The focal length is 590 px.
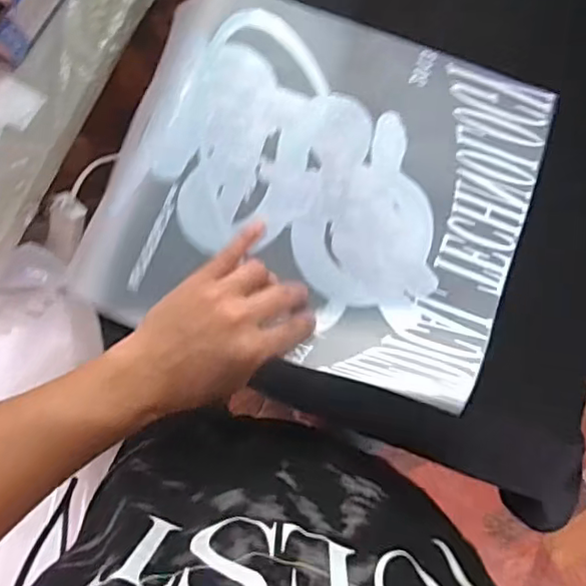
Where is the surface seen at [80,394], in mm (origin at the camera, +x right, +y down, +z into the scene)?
(-140, 59, 396)

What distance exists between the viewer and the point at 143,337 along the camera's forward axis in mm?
423

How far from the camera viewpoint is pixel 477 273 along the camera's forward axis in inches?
19.60

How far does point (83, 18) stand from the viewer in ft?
2.066

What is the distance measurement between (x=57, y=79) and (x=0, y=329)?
0.304 metres

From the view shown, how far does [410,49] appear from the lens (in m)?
0.506

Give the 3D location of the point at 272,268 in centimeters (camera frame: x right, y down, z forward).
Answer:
(-1.9, -2.8, 49.5)

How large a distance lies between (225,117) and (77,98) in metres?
0.249

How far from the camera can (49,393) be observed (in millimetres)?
396

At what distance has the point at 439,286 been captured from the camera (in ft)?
1.628

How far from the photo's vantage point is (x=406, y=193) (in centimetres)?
50.1

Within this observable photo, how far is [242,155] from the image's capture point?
1.635 ft

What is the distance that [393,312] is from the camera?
19.46 inches

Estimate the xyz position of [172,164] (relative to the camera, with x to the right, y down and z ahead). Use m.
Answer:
(-0.107, -0.118, 0.495)

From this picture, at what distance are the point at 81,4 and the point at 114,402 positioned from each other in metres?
0.492
